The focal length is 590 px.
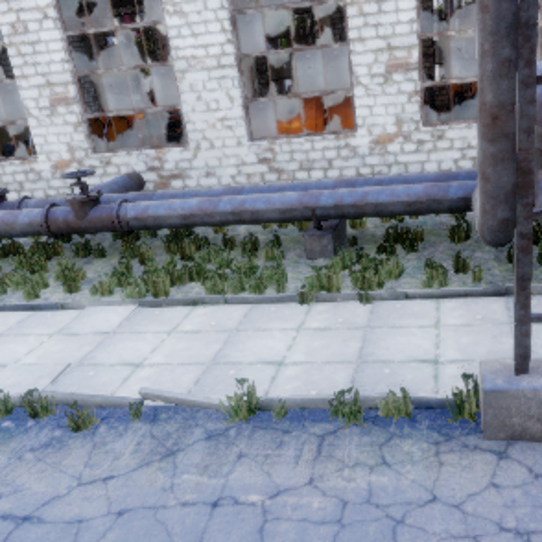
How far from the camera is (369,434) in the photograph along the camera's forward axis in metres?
5.92

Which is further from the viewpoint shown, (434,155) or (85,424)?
(434,155)

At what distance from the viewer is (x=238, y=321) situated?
9.19 metres

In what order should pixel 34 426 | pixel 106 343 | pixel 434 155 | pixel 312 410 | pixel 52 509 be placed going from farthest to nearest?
pixel 434 155, pixel 106 343, pixel 34 426, pixel 312 410, pixel 52 509

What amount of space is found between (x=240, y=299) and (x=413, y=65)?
307 inches

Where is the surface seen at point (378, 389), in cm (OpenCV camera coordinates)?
(127, 139, 669)

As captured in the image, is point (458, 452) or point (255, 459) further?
point (255, 459)

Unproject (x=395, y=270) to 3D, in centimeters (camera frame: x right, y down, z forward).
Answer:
(213, 0, 974)

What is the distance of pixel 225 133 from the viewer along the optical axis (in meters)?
15.8

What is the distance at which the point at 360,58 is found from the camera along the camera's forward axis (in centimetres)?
1424

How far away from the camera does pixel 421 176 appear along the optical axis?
1157 cm

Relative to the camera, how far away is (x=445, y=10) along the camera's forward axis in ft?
99.9

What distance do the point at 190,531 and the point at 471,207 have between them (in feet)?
25.1

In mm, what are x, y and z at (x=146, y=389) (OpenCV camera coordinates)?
(-1436, 1436, 7211)

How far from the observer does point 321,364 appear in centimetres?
749

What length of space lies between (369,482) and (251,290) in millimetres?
5164

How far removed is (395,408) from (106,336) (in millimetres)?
5080

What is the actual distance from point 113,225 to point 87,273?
45.5 inches

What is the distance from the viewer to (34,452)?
665cm

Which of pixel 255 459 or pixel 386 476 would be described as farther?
pixel 255 459

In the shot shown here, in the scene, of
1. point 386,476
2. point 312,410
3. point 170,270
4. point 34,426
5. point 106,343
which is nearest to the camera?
point 386,476

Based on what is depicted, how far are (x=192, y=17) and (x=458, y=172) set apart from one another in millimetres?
7858

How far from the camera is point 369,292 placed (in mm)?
9170
